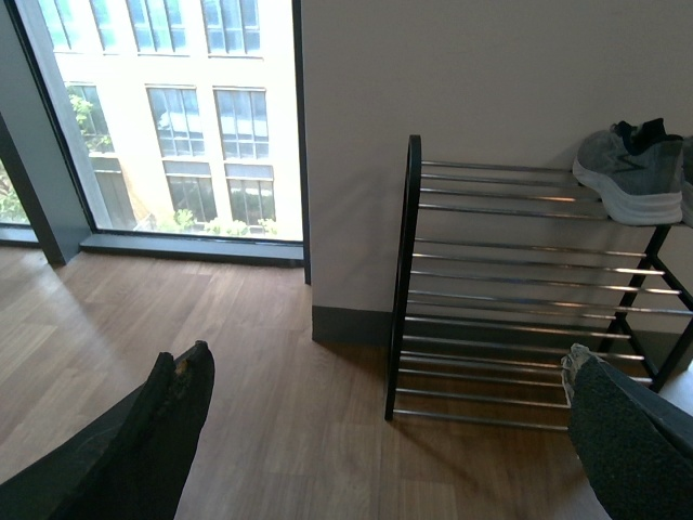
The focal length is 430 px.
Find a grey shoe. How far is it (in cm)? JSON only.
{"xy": [629, 163], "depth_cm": 55.1}
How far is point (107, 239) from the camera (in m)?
1.386
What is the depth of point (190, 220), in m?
1.396
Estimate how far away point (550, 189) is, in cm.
71.7
